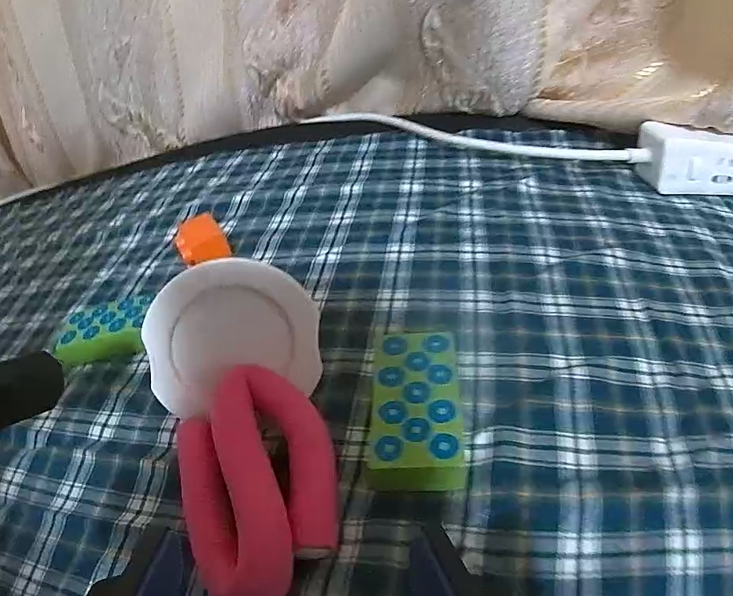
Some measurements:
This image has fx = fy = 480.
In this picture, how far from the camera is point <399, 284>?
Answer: Roughly 9.3 in.
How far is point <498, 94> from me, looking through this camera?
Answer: Its depth is about 14.0 in.
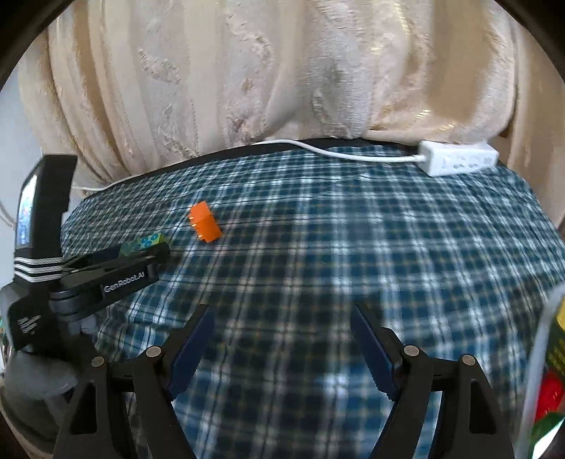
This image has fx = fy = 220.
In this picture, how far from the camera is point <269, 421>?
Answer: Roughly 4.0 in.
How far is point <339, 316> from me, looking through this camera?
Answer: Its depth is about 5.7 in.
